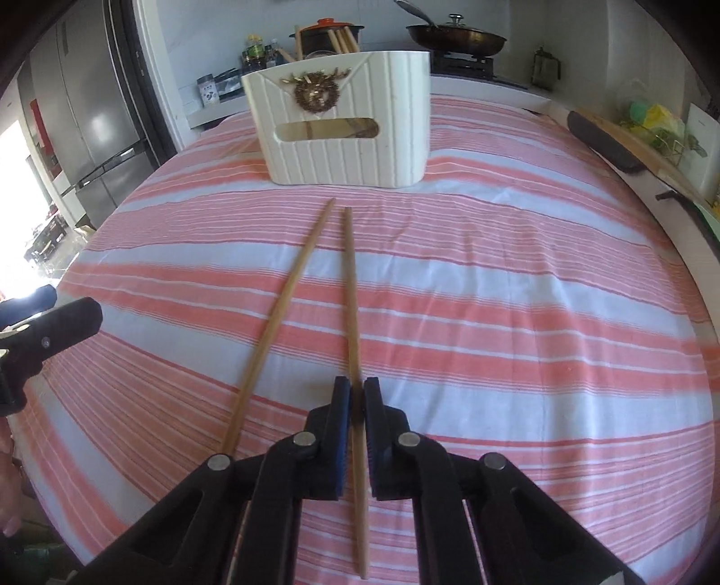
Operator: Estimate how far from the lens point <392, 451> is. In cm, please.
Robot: approx. 7.4 centimetres
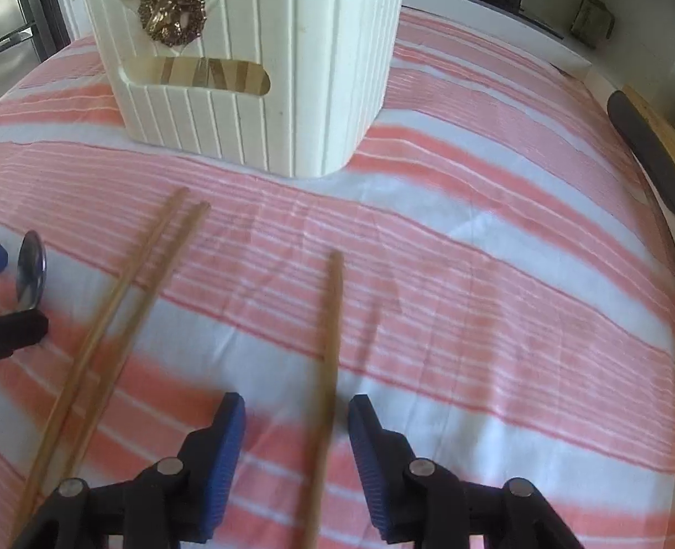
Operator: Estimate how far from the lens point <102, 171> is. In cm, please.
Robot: approx. 17.1 centimetres
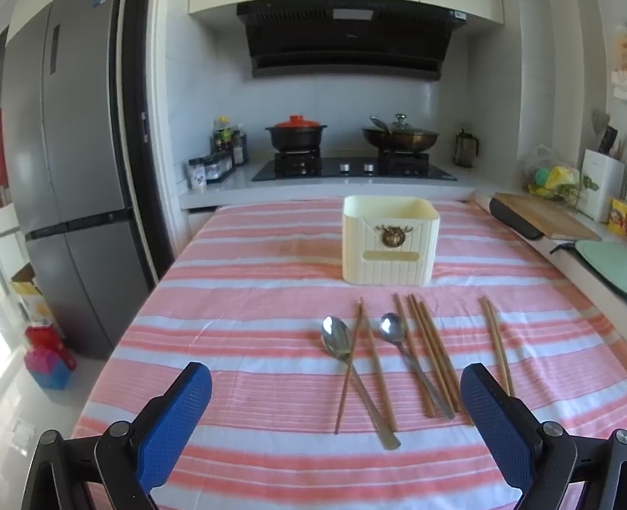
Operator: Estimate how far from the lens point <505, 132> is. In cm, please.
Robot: approx. 97.0 centimetres
